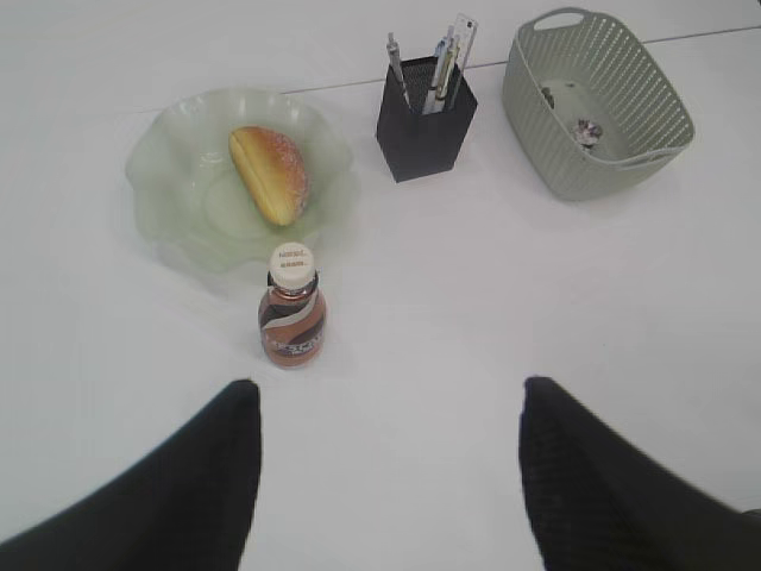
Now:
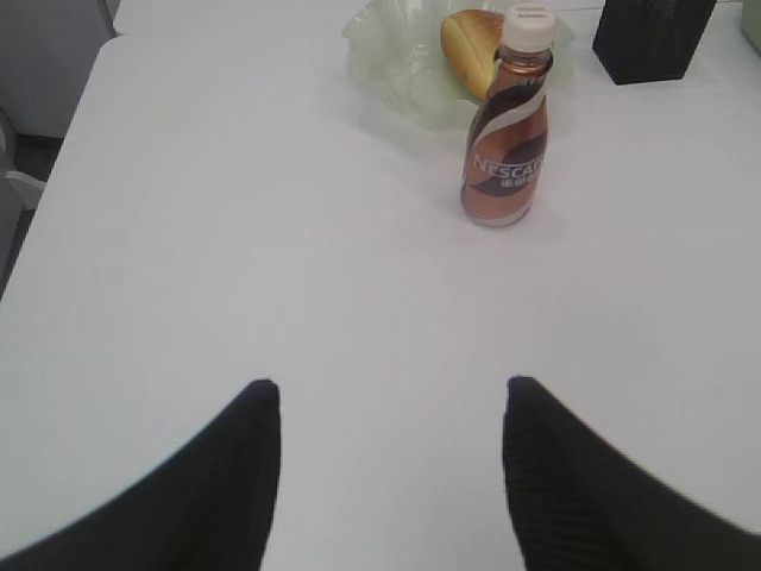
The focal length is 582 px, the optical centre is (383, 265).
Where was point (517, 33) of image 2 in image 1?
[283, 280]
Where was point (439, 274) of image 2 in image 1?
hidden
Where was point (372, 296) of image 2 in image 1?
hidden
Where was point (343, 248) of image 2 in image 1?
[156, 415]
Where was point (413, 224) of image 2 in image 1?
[221, 376]
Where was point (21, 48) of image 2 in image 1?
out of view
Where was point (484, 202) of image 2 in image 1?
[281, 359]
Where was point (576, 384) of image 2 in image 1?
[362, 520]
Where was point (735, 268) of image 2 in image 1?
[483, 379]
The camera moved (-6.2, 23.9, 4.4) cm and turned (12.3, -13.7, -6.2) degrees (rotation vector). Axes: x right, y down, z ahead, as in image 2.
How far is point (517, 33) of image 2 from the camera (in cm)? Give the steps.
In image 1: (283, 280)
Lens distortion: small
Without the rotation = (283, 280) rotated by (-12.3, 13.7, 6.2) degrees = (415, 403)
Parallax in y = 403 - 33 = 370 px
Pixels from centre = 403 - 265 = 138 px
Depth = (focal length * move down - pixels from centre * move ahead) / parallax = (582 * 23.9 - 138 * 4.4) / 370 = (13909.8 - 607.2) / 370 = 13302.6 / 370 = 36.0 cm
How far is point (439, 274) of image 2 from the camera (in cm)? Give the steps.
In image 1: hidden, so can't triangulate
Depth: about 44.4 cm
